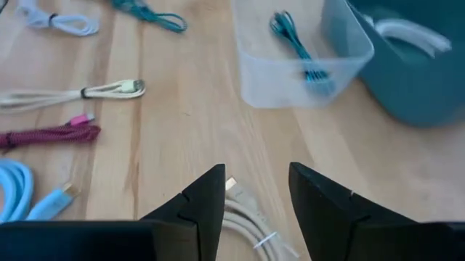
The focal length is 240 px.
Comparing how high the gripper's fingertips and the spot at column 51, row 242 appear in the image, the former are higher.
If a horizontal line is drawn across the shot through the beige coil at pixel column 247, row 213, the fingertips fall above it.
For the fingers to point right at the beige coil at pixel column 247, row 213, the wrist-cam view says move down.
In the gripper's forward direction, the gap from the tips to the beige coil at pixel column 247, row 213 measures 90 millimeters.
